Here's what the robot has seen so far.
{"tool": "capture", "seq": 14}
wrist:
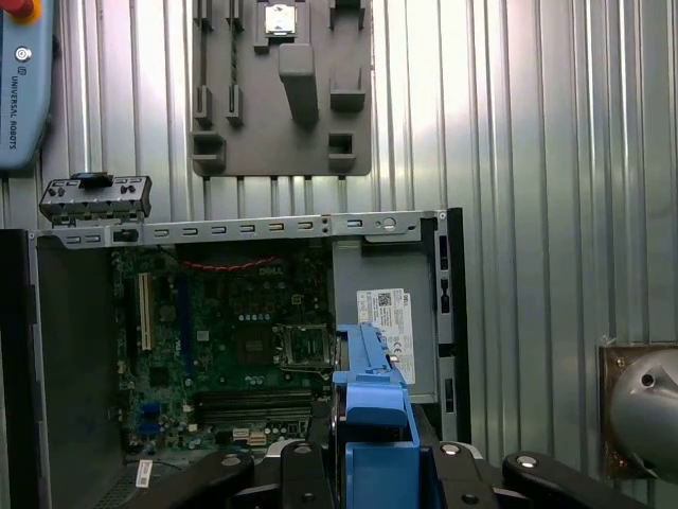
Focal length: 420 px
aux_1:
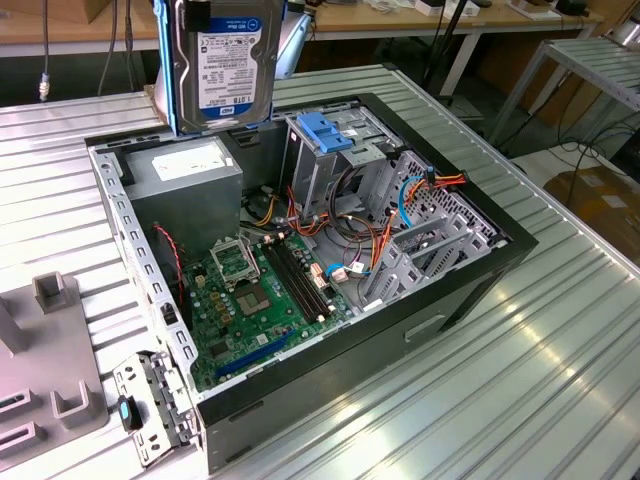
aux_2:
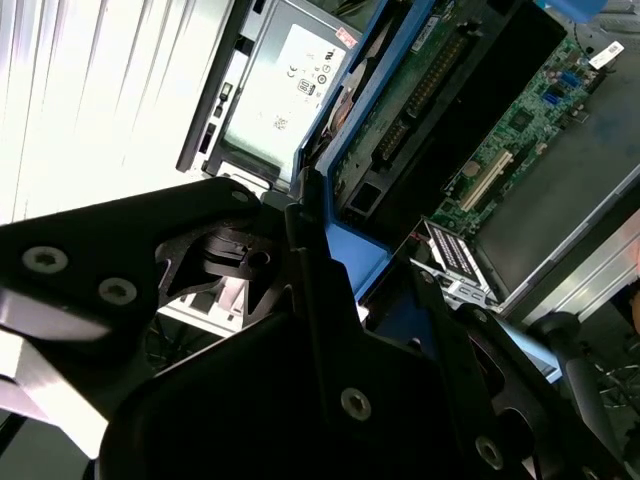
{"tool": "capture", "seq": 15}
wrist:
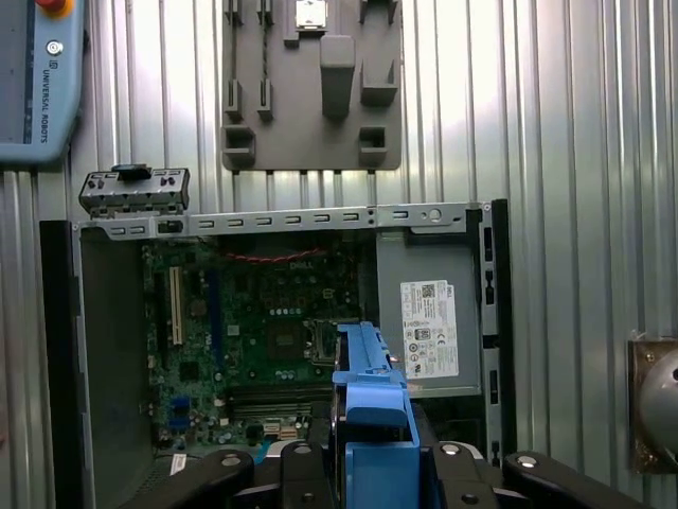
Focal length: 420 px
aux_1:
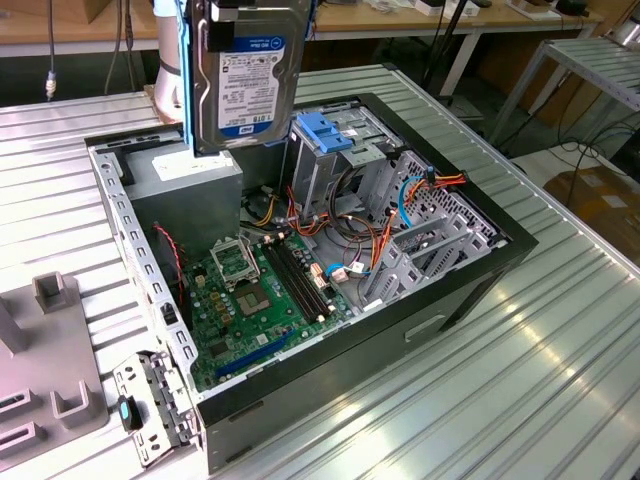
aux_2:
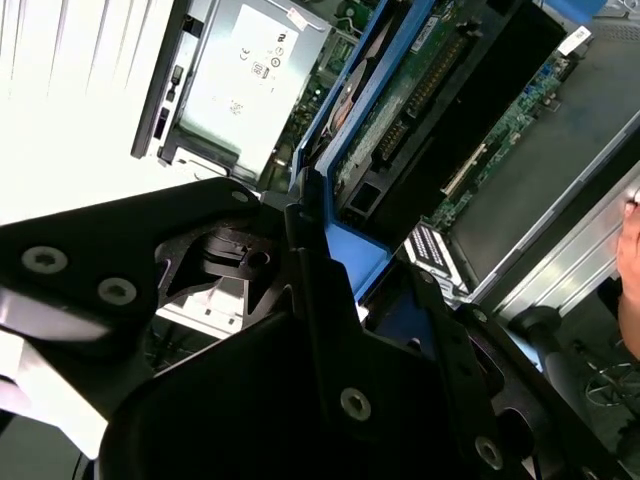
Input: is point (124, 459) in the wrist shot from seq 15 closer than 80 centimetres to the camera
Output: yes
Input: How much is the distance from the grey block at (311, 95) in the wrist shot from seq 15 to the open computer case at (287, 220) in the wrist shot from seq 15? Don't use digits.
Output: twenty-three centimetres
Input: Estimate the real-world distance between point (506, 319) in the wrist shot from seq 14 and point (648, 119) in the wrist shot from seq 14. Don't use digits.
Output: thirty centimetres
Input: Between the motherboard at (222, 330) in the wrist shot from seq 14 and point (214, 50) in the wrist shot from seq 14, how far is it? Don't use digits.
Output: thirty-two centimetres
